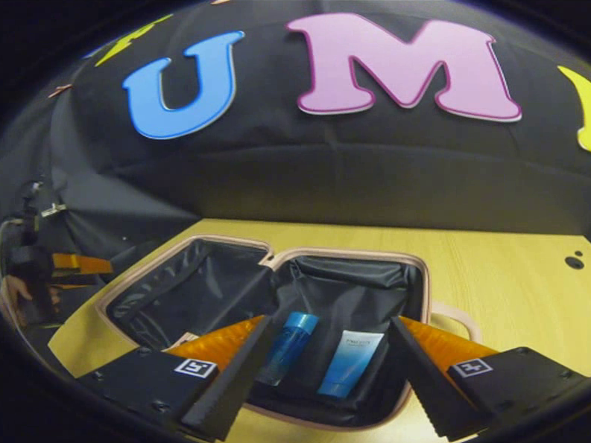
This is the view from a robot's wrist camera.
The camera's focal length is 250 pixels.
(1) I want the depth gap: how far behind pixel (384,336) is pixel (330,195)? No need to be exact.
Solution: Looks like 0.21m.
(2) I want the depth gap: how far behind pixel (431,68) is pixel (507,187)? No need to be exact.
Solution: Looks like 0.07m.
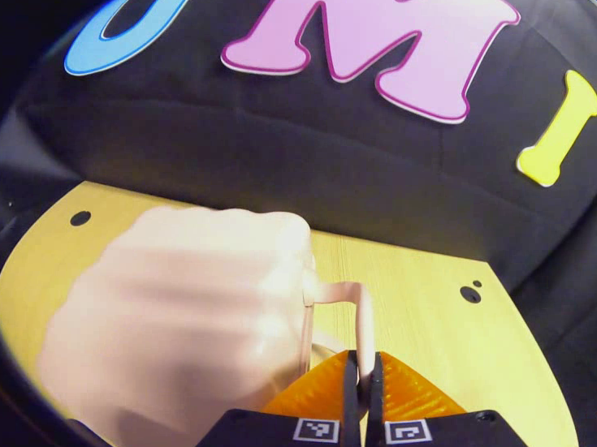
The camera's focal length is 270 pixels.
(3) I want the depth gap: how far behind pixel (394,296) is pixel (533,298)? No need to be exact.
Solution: Looks like 0.08m.
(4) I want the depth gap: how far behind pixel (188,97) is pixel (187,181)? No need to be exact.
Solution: Looks like 0.10m.
